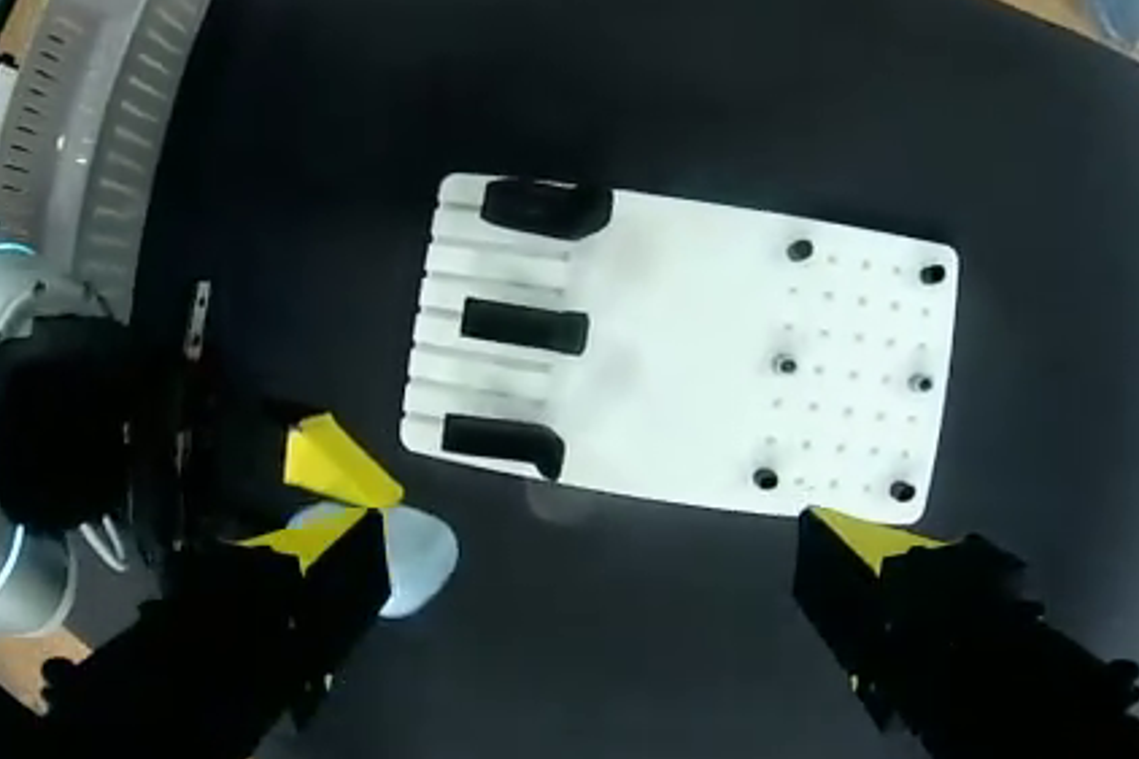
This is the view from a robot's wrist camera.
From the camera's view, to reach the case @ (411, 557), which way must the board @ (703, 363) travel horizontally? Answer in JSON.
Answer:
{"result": "left"}
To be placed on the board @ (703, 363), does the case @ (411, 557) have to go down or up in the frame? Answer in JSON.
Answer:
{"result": "up"}
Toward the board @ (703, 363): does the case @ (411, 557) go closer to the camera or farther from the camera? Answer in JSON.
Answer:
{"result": "farther"}
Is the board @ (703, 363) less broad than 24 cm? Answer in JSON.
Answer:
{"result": true}
